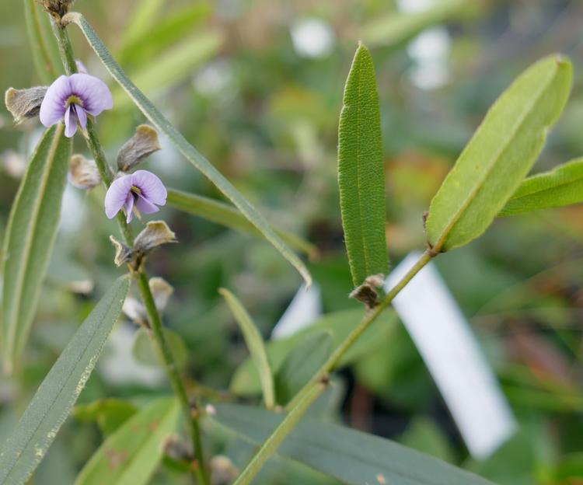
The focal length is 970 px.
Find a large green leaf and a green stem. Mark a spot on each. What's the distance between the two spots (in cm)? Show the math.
Large green leaf: at (345, 451), depth ~ 18.6 cm
Green stem: at (322, 378), depth ~ 18.5 cm
Offset in the image plane ~ 1.5 cm
Depth offset = 18.6 - 18.5 = 0.1 cm
Straight-line distance = sqrt(offset in the image plane**2 + depth offset**2) = sqrt(1.5**2 + 0.1**2) = 1.5 cm
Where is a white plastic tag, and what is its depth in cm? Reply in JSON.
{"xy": [453, 359], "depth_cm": 31.4}
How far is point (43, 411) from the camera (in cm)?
16.4
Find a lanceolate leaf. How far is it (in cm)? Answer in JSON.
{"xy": [186, 146], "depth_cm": 15.7}
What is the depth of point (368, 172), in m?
0.172
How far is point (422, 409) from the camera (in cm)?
40.1
